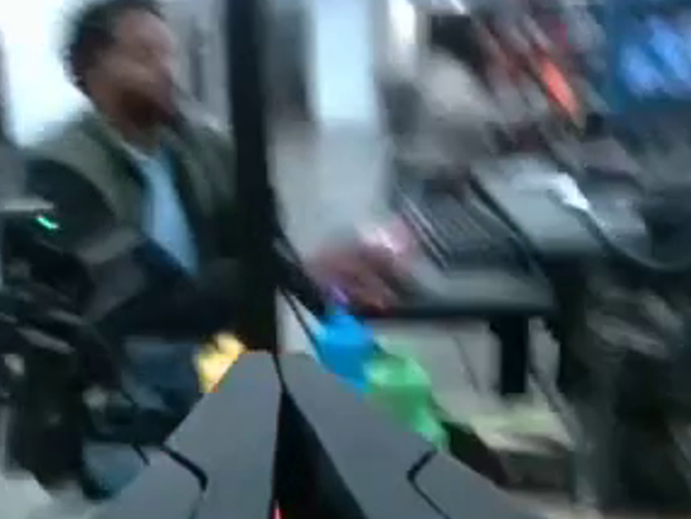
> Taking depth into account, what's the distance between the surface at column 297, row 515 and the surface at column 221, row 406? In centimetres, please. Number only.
1.6
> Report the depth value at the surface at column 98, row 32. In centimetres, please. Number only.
112.8
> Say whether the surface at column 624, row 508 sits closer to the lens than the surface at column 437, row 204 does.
Yes.
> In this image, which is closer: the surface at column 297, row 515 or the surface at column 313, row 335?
surface at column 297, row 515
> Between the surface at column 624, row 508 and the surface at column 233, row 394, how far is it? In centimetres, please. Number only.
75.9
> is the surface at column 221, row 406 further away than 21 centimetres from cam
No.
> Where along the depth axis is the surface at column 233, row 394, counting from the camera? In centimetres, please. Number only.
8.9
